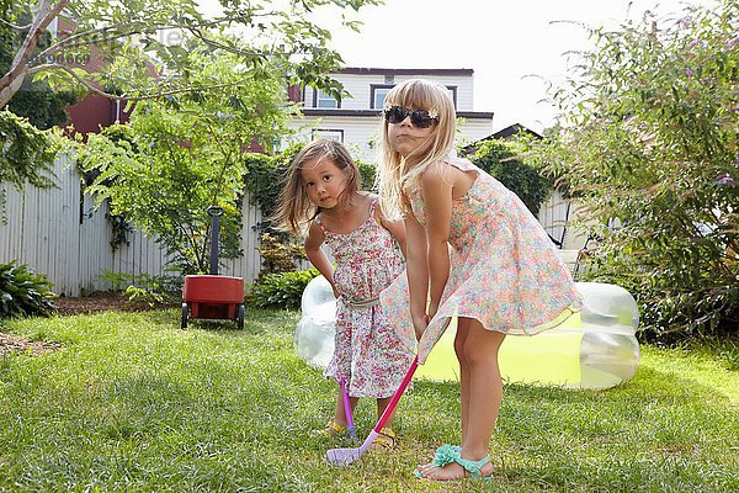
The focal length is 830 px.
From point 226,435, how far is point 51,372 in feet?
5.20

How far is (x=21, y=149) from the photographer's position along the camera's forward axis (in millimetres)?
6195

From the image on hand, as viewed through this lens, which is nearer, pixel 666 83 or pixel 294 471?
pixel 294 471

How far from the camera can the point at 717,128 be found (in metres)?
5.48

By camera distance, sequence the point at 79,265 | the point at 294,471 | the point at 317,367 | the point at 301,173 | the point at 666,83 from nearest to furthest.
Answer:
the point at 294,471 < the point at 301,173 < the point at 317,367 < the point at 666,83 < the point at 79,265

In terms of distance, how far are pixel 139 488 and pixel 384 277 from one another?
133cm

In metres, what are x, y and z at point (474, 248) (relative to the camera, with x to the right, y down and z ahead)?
(0.33, 0.01, 2.56)

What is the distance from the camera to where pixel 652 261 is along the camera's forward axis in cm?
632

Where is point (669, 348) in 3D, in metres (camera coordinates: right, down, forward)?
(2.28, 0.77, 6.27)

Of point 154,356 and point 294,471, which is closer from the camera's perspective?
point 294,471

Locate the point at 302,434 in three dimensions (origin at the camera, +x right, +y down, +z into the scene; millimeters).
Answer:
(-233, 652, 2865)

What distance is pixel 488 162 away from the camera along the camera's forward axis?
10.4 meters

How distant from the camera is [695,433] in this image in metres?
3.10

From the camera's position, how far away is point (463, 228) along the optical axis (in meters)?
2.60

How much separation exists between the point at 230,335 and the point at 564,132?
3.15 m

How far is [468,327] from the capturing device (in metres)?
2.53

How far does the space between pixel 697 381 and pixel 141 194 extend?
19.1ft

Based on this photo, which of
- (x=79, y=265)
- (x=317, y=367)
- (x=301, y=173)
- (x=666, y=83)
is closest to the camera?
(x=301, y=173)

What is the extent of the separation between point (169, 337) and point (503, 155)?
575 centimetres

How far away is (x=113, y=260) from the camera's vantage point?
1048cm

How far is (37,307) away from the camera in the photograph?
22.9ft

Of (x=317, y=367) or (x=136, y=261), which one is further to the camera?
(x=136, y=261)

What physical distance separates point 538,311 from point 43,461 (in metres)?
1.48
